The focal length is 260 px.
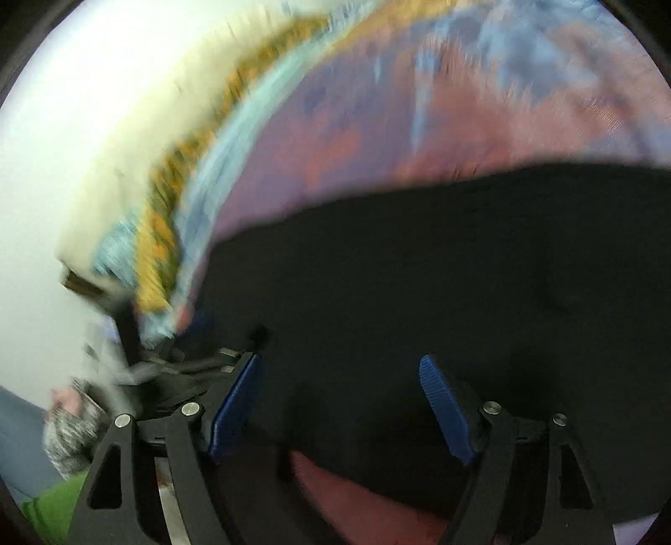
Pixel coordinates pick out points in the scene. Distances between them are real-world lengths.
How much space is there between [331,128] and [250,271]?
215 millimetres

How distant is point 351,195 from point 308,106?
32.5 cm

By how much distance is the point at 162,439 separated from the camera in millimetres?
59

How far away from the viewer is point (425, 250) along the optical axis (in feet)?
0.474

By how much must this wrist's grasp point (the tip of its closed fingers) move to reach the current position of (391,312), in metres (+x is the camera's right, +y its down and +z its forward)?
(0.029, -0.023, 0.016)

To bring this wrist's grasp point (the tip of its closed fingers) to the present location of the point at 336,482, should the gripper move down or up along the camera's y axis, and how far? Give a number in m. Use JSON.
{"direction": "down", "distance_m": 0.078}

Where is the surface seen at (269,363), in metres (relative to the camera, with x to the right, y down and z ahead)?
(-0.053, 0.058, 0.189)

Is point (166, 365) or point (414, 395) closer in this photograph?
point (414, 395)

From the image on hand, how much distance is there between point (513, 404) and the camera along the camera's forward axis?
0.282 ft

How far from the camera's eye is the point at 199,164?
24.92 inches

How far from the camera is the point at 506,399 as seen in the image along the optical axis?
89 millimetres

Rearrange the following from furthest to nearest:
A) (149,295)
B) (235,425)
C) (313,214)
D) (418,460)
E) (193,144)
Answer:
1. (193,144)
2. (149,295)
3. (313,214)
4. (418,460)
5. (235,425)

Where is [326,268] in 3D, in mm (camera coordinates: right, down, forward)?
(-9, -15, 194)

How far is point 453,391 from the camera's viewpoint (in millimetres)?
80

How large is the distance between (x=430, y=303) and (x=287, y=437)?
130mm

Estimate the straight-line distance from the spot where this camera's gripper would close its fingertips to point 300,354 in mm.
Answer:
53

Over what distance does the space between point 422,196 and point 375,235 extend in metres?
0.043

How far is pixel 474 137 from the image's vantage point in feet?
0.472

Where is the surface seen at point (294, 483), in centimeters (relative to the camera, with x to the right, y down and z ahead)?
(-2.9, 13.0, 13.4)

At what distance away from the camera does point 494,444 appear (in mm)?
54

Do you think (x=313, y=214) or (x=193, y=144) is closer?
(x=313, y=214)

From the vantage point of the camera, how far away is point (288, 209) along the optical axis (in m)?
0.285

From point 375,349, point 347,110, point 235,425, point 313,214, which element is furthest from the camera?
point 347,110

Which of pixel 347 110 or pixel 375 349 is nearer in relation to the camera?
pixel 375 349

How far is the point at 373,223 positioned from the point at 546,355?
0.456 ft

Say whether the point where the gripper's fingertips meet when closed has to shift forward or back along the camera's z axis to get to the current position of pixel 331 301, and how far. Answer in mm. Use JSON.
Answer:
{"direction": "forward", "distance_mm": 47}

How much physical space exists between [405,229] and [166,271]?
0.592m
